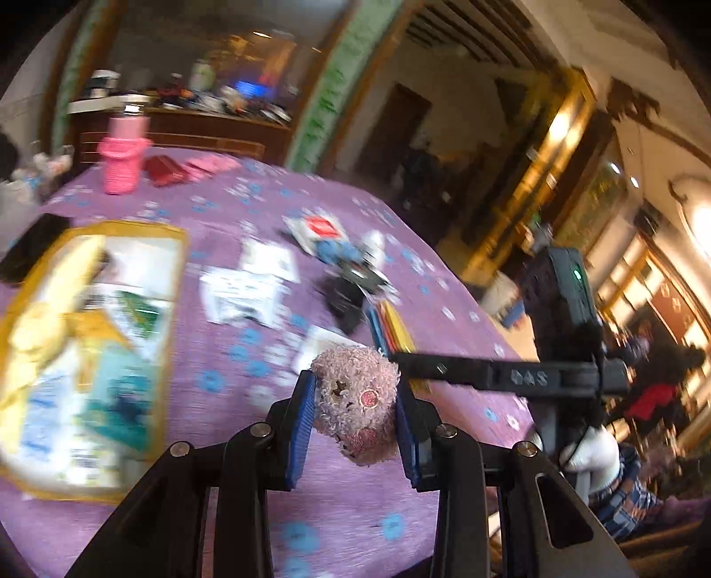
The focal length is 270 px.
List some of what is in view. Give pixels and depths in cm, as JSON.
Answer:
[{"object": "white packets", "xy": [249, 284], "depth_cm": 28.7}]

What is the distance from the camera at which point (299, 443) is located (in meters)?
0.079

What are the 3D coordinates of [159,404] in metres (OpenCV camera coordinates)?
(-0.134, 0.068, 0.147)

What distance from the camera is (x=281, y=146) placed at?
1.135 m

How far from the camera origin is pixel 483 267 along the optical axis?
227.2 centimetres

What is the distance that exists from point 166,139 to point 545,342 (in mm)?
1404

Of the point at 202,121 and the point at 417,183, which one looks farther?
the point at 417,183

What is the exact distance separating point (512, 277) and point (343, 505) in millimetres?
2895

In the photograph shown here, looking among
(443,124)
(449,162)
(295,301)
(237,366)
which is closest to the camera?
(237,366)

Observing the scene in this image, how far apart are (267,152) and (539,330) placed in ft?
4.378

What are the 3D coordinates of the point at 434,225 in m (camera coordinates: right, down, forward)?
(0.996, -0.967, 3.057)

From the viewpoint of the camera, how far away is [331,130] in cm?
128.4

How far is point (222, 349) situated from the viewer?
23.0 cm

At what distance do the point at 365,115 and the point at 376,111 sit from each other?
20.0cm

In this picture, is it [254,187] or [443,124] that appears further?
[443,124]

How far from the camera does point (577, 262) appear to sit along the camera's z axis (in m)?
0.137

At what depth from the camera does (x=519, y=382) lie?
12.2 centimetres

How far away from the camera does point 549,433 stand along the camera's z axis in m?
0.143
